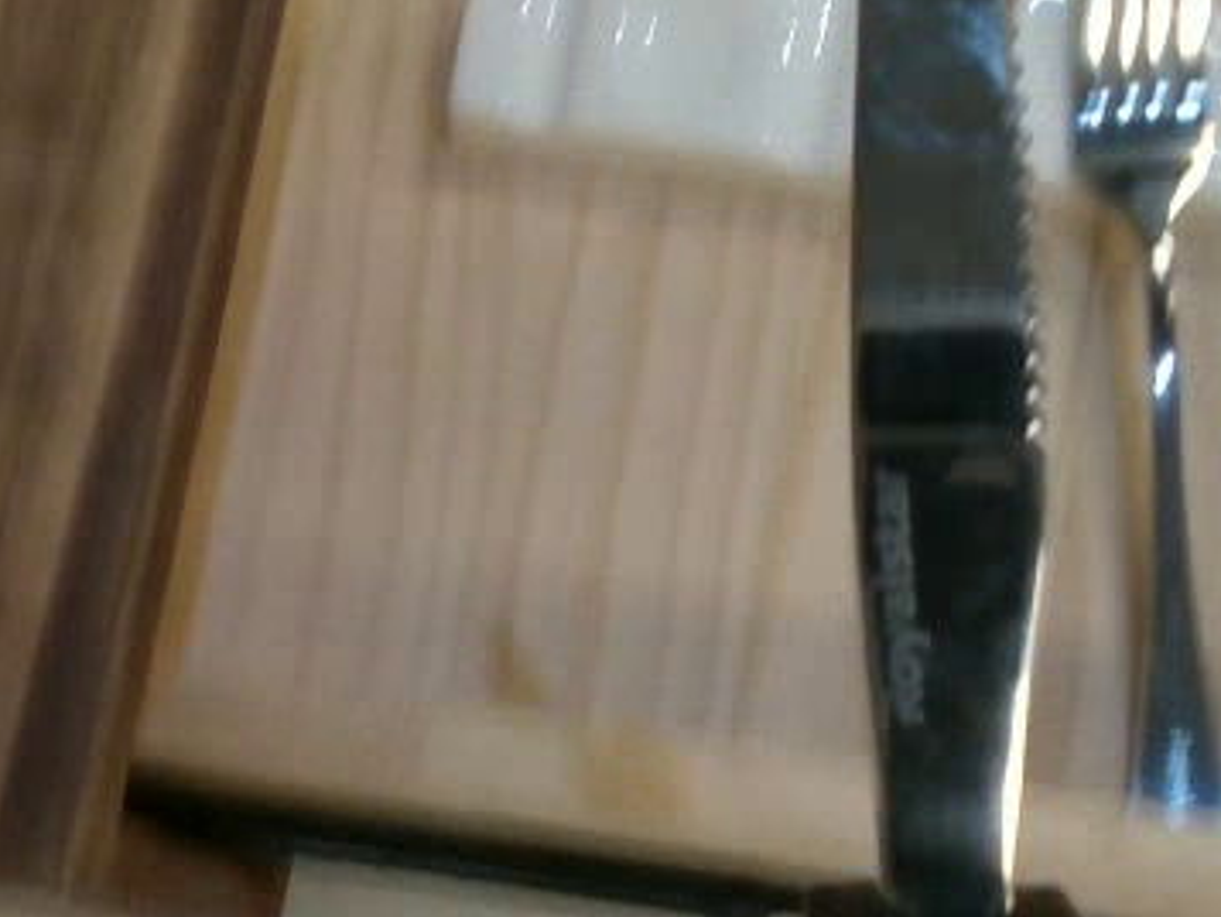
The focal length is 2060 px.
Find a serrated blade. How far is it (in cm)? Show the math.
Location: (952, 473)
Edges: (856, 376), (1034, 376)
Apparent span = 1034 - 856 = 178 px
Actual span ≈ 1.3 cm
Distance = focal length * actual span / apparent span = 2060 * 1.3 / 178 = 15.0 cm
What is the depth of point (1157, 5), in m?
0.434
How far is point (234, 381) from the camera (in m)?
0.468
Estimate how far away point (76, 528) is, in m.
0.350
